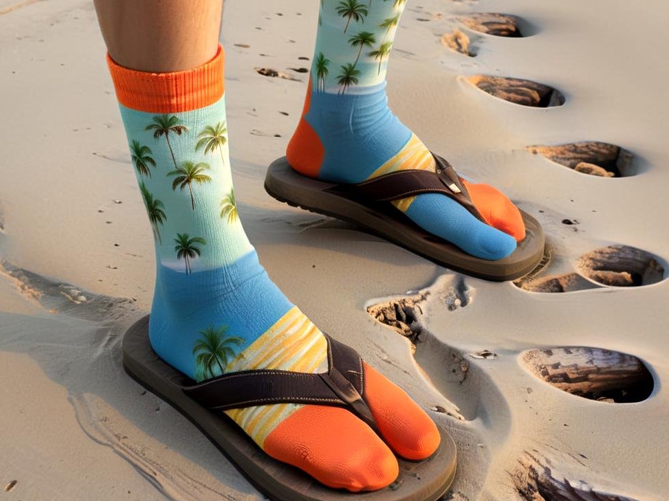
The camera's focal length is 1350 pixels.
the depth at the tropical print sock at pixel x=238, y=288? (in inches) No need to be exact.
40

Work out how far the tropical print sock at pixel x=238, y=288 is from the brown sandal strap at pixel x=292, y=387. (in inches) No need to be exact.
3

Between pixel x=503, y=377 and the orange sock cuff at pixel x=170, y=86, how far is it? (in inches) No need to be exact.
14

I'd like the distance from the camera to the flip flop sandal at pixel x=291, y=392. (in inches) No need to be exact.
39

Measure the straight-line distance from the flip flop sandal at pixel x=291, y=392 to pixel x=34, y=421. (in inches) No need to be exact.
7

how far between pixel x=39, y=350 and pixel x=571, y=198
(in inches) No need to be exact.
22

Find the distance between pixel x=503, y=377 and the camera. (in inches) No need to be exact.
42

